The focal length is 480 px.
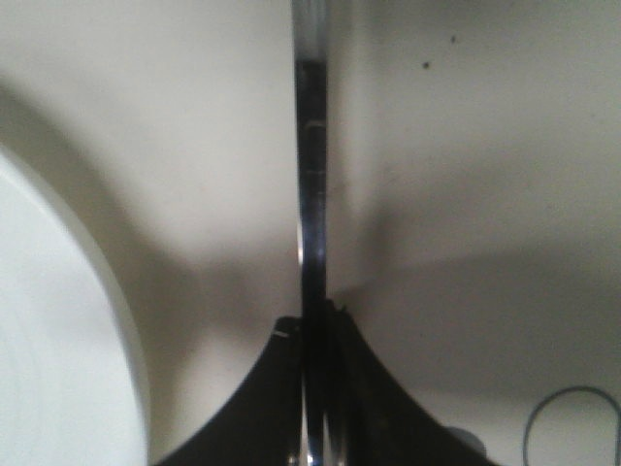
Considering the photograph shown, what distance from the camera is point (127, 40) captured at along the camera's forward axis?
12.3cm

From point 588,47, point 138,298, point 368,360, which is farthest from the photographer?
point 138,298

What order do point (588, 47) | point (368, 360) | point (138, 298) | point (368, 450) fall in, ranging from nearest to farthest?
point (368, 450)
point (368, 360)
point (588, 47)
point (138, 298)

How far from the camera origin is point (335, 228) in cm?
12.6

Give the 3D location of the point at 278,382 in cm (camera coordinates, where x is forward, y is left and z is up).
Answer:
(8.3, 0.5, -2.8)

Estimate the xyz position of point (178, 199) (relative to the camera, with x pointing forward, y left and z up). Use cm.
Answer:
(12.8, 3.5, 0.6)

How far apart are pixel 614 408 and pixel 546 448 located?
2.1 centimetres

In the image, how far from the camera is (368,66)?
0.390 ft

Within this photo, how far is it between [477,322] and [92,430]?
11.3cm

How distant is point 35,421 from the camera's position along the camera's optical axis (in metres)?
0.143

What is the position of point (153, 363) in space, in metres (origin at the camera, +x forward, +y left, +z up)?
(0.137, 0.044, -0.040)

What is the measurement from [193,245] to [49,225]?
0.037m

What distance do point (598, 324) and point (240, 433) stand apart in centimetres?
10.0

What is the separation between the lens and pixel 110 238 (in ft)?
0.431

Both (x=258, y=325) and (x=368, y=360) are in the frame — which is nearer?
(x=368, y=360)

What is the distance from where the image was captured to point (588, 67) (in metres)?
0.114

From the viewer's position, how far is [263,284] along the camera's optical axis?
0.130 m

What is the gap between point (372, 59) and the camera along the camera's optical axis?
0.118m

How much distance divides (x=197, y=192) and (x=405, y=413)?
0.260 ft

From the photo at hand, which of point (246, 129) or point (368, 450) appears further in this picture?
point (246, 129)

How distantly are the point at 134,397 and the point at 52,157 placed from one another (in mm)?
68

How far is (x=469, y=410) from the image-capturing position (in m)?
0.131

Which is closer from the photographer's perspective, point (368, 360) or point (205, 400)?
point (368, 360)
